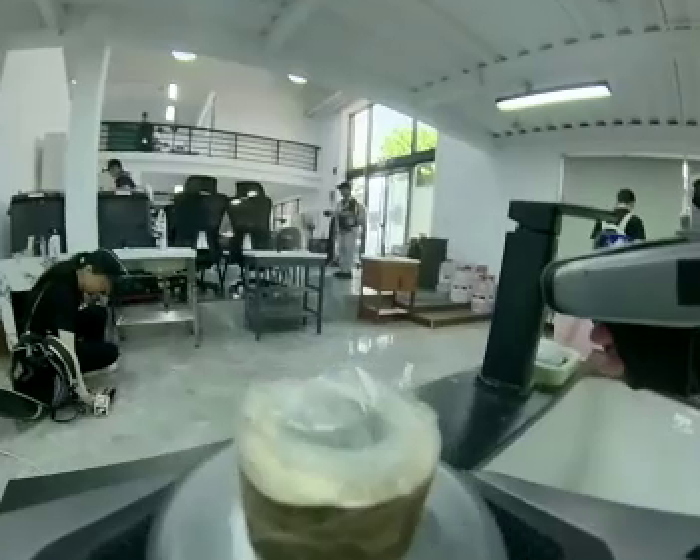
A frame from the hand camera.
larger camera distance the spot at (180, 421) or the spot at (383, 90): the spot at (383, 90)
the spot at (589, 174) to the spot at (232, 254) straight line: 537 centimeters
the spot at (194, 250) depth value: 262 centimeters
the spot at (383, 90) / the spot at (180, 421) distance: 434 centimeters
estimated depth of the spot at (589, 174): 410 centimeters
depth at the spot at (439, 120): 440 centimeters
the spot at (439, 283) ↔ the spot at (439, 120) distance: 294 centimeters
camera depth of the spot at (232, 254): 328 centimeters
